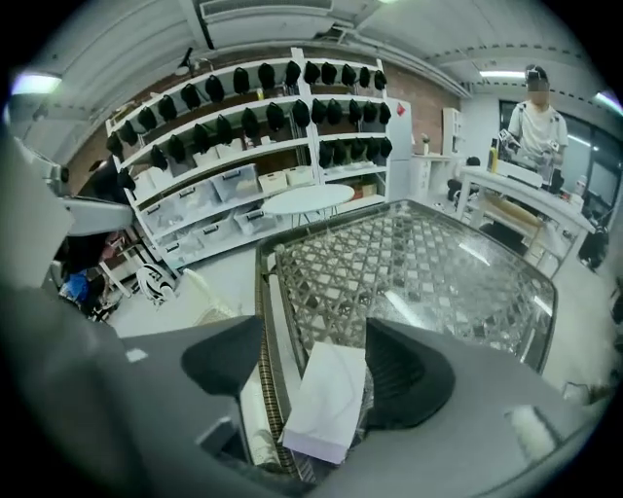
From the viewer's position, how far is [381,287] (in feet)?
0.857

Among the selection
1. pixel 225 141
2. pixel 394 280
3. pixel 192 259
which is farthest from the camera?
pixel 192 259

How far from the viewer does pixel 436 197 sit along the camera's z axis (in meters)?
2.097

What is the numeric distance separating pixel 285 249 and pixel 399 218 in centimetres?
39.5

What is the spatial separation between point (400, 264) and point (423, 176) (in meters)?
2.755

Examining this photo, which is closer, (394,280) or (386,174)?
(394,280)

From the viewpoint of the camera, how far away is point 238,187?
1254 mm

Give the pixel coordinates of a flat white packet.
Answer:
(325,398)

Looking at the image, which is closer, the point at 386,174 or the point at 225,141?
the point at 225,141

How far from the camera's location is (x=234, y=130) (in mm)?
1370

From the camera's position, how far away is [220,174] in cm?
111.3

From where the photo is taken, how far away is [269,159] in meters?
1.741

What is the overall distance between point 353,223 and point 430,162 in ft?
8.938

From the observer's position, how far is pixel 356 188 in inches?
76.48

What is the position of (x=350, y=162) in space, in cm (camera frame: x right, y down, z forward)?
(46.7, -107.0, 166.0)

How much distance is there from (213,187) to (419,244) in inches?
66.33

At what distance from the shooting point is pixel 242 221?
4.581ft

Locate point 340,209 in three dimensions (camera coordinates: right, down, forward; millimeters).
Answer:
(347, -504, 1863)
